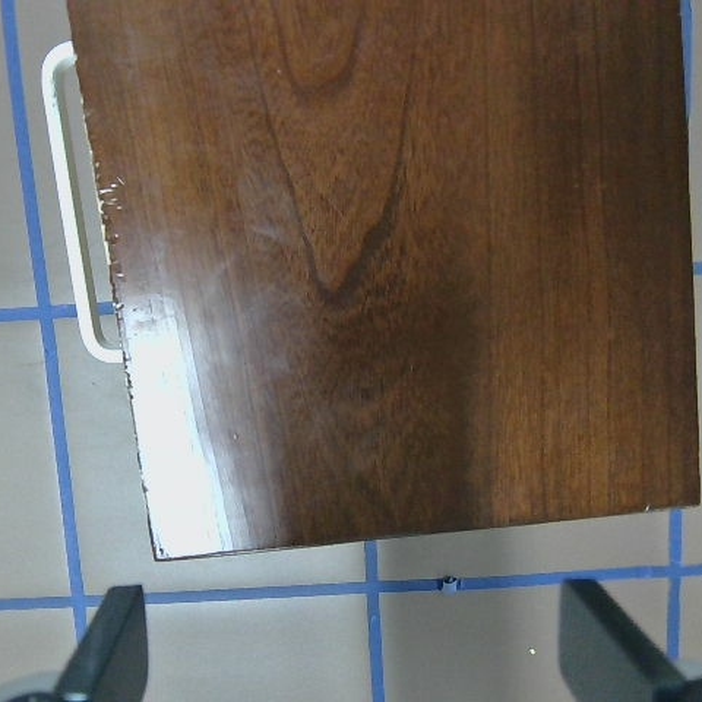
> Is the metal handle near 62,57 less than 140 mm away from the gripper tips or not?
No.
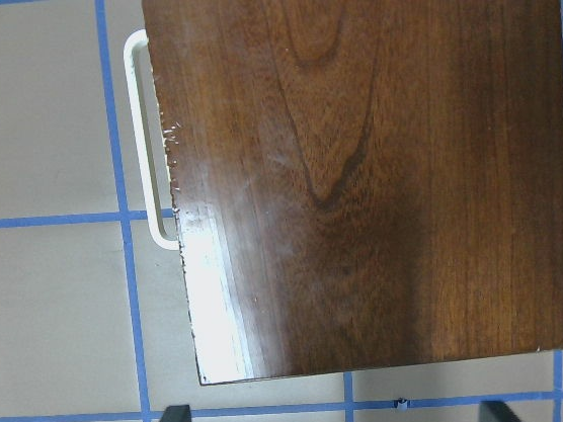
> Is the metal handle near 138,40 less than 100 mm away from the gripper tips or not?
No.
